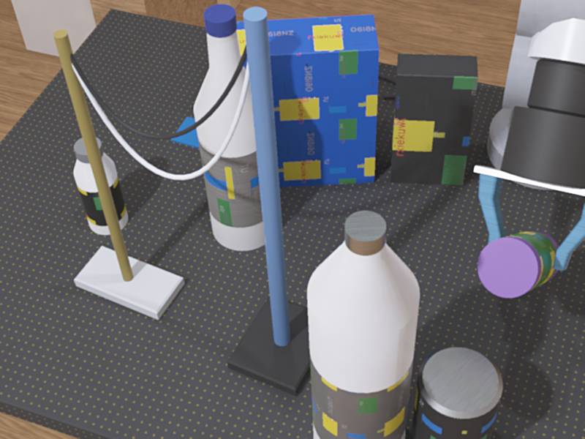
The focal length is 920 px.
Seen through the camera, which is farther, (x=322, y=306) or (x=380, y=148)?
(x=380, y=148)

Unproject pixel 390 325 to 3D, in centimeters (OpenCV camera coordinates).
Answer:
(7.4, 8.0, 69.1)

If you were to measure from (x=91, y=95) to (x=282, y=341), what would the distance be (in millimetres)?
317

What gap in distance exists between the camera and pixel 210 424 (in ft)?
2.984

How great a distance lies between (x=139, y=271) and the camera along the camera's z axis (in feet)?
3.356

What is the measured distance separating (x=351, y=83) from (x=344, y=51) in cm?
4.4

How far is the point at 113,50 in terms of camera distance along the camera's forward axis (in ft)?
4.321

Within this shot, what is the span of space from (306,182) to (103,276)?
269 mm

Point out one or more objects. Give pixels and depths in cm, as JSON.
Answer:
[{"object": "bottle", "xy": [91, 192], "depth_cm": 102.7}, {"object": "can", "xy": [456, 395], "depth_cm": 79.5}, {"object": "box", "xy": [433, 118], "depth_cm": 103.5}]

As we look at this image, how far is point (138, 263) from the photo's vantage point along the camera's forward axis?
1.032m

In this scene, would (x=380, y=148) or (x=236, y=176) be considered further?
(x=380, y=148)

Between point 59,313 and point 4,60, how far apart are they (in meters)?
1.567

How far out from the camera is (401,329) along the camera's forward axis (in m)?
0.699

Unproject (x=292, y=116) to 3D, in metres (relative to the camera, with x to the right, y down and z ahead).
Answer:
(0.000, -0.116, 1.036)

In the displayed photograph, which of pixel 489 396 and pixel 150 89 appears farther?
pixel 150 89

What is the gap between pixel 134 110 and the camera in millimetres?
1227

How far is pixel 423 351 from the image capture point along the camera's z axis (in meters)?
0.956

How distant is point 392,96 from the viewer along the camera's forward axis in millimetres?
1217
